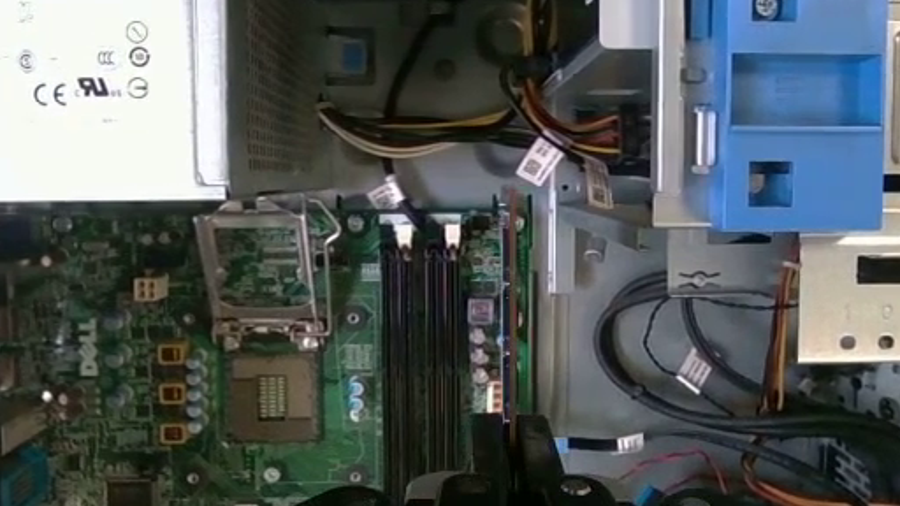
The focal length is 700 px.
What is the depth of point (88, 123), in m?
0.169
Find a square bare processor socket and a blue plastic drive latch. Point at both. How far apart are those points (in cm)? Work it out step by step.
Square bare processor socket: at (271, 399), depth ≈ 31.8 cm
Blue plastic drive latch: at (786, 58), depth ≈ 16.3 cm
Difference in the image plane ≈ 20.3 cm
Depth difference = 31.8 - 16.3 = 15.5 cm
Total distance = √(difference in the image plane² + depth difference²) = √(20.3² + 15.5²) = 25.5 cm
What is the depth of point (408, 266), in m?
0.310
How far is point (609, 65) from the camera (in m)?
0.196
